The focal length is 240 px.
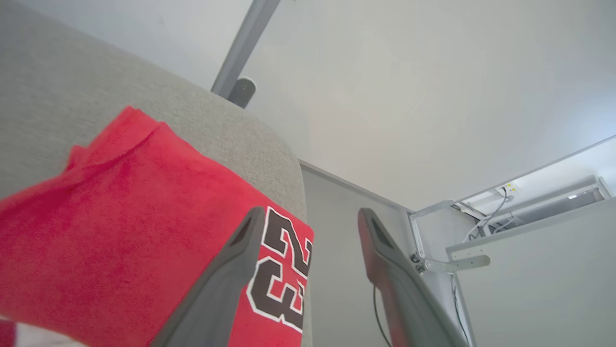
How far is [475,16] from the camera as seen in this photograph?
1.447 feet

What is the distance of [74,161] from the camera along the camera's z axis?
0.509 ft

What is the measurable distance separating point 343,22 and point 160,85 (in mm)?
375

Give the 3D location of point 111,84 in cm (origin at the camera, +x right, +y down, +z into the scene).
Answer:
(-19.7, -8.9, 23.3)

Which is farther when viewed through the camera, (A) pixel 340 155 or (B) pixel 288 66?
(A) pixel 340 155

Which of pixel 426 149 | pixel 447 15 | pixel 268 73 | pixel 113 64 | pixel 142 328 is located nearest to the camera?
pixel 142 328

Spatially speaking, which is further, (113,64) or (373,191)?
(373,191)

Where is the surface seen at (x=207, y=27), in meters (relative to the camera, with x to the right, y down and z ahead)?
(-0.156, -0.230, 0.369)

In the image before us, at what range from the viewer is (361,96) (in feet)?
2.04

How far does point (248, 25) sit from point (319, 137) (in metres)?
0.38

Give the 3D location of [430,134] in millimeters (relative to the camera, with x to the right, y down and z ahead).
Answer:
(378, -120, 727)

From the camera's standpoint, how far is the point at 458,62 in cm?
52.2

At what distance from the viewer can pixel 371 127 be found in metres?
0.71

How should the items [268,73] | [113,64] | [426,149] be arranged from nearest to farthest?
[113,64] → [268,73] → [426,149]

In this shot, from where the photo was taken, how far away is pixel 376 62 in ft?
1.80

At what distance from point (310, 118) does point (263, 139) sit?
0.34 metres

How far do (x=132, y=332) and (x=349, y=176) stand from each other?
0.81 metres

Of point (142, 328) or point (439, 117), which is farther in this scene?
point (439, 117)

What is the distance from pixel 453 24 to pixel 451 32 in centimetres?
1.5

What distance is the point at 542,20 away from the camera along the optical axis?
439 millimetres

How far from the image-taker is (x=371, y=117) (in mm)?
680

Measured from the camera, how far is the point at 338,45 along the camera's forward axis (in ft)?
1.67

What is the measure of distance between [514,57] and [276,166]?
58.4 cm
